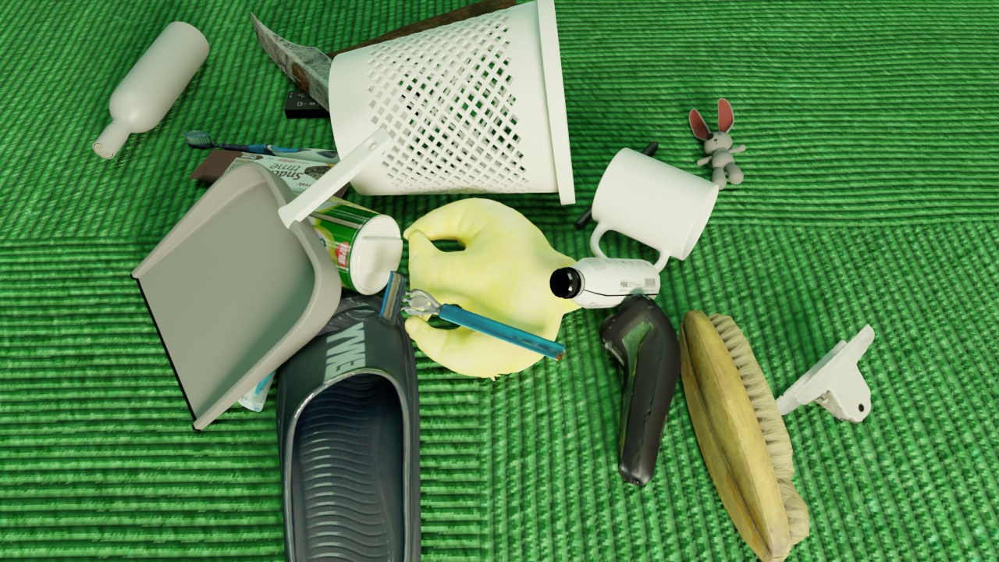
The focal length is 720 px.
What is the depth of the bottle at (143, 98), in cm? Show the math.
Edge pixels: (199, 30), (98, 155)
True size parallel to the image plane ≈ 17.5 cm
Apparent size = √((199 − 98)² + (155 − 30)²) = 161 px
Depth = focal length × true size / apparent size = 720 × 17.5 / 161 = 78.3 cm
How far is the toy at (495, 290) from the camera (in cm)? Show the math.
Edge pixels: (493, 200), (493, 380)
True size parallel to the image plane ≈ 15.1 cm
Apparent size = 380 − 200 = 180 px
Depth = focal length × true size / apparent size = 720 × 15.1 / 180 = 60.4 cm
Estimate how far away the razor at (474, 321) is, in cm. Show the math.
Edge pixels: (386, 285), (560, 360)
True size parallel to the image plane ≈ 14.4 cm
Apparent size = √((560 − 386)² + (360 − 285)²) = 189 px
Depth = focal length × true size / apparent size = 720 × 14.4 / 189 = 54.9 cm
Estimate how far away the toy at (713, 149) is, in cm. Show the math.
Edge pixels: (693, 109), (722, 190)
True size parallel to the image plane ≈ 8.9 cm
Apparent size = √((722 − 693)² + (190 − 109)²) = 86 px
Depth = focal length × true size / apparent size = 720 × 8.9 / 86 = 74.5 cm
